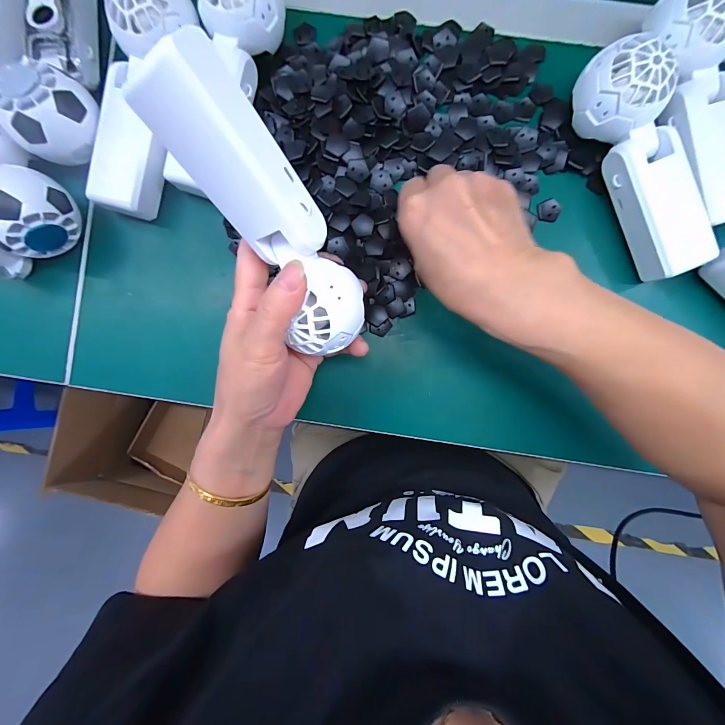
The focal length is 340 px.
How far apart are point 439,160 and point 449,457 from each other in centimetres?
29.4

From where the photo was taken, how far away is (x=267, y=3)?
249 millimetres

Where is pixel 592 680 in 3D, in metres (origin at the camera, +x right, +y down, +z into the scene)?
(0.100, 0.139, 0.147)

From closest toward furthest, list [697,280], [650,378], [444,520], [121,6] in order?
[650,378] → [444,520] → [121,6] → [697,280]

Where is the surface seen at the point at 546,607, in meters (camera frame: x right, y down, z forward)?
(0.094, 0.126, 0.173)

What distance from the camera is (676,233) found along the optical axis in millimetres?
252

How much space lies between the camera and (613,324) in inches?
7.13

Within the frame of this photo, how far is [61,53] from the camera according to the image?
26.4cm

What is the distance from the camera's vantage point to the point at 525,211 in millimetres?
285

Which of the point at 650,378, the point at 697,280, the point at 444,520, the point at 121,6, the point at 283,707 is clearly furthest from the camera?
the point at 697,280

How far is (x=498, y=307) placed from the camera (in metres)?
0.19

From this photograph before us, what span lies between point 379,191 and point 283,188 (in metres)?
0.13

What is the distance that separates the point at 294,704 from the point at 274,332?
0.543 ft

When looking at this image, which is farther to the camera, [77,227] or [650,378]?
[77,227]

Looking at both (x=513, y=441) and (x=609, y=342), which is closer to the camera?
(x=609, y=342)

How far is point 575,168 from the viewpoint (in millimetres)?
280

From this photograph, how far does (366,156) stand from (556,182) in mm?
161

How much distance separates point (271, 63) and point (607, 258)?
0.33 metres

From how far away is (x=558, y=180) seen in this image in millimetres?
284

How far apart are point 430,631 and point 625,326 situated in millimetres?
186

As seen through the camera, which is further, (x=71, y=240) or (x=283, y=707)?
(x=71, y=240)

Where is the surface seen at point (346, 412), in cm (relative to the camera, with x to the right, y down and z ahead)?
(-1.4, 4.4, 29.6)

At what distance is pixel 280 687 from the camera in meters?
0.14
